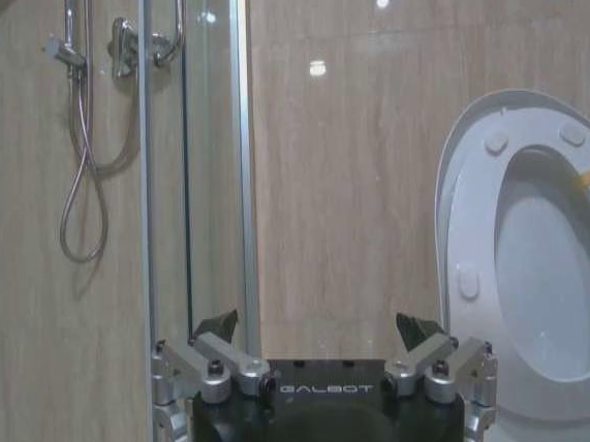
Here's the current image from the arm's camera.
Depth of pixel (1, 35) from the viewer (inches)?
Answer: 39.2 in
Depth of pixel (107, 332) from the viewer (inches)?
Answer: 36.4 in
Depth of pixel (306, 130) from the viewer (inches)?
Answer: 36.9 in
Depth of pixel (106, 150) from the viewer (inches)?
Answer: 37.3 in
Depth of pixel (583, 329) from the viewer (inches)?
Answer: 22.8 in
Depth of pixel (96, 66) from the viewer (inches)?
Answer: 37.9 in
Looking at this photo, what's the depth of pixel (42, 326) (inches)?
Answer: 37.1 in
